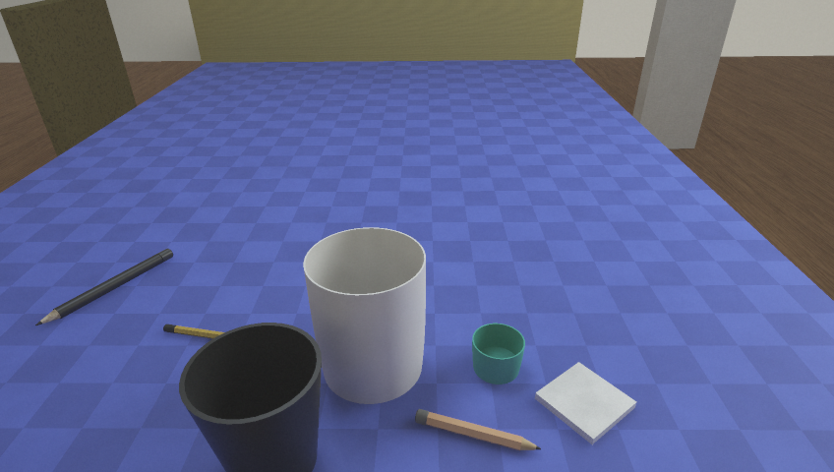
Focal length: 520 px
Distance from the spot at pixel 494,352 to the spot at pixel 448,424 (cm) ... 8.5cm
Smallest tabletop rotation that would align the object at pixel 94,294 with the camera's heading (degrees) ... 31°
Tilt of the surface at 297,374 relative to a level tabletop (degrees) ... 82°
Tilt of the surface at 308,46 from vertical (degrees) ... 0°
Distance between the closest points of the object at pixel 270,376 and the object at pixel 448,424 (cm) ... 7.0cm
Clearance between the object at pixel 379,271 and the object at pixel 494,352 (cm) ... 3.8cm
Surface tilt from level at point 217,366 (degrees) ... 82°
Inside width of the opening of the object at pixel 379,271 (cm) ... 8.5cm
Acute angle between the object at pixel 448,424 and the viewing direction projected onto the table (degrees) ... 71°
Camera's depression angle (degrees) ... 31°
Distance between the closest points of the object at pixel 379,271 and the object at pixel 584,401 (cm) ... 9.0cm
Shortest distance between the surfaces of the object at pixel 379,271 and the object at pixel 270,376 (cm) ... 2.3cm
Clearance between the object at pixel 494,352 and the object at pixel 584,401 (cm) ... 2.2cm
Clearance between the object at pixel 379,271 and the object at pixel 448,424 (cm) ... 2.3cm
